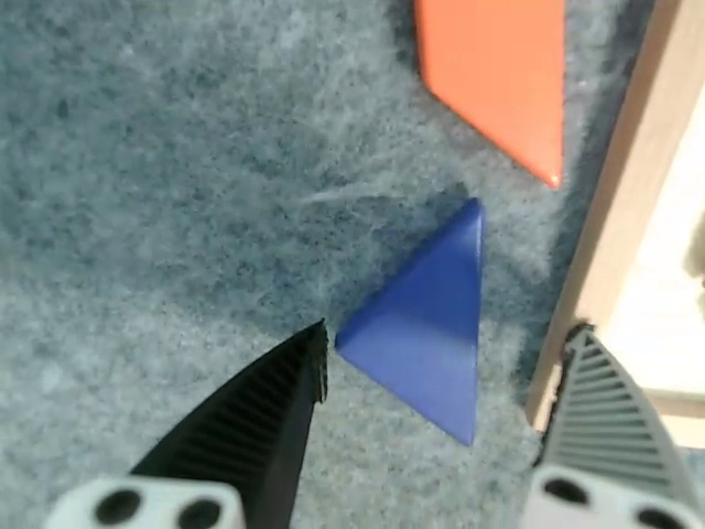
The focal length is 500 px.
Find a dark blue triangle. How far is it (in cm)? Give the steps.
Location: (423, 330)
Endpoints: (351, 316), (478, 322)
Size in pixels = sqrt((478 - 351)^2 + (322 - 316)^2) = 127 px
True size ≈ 2.9 cm
Depth = focal length * true size / size in pixels = 500 * 2.9 / 127 = 11.4 cm
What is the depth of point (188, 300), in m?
0.122
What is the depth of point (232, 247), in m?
0.116
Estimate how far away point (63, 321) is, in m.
0.125
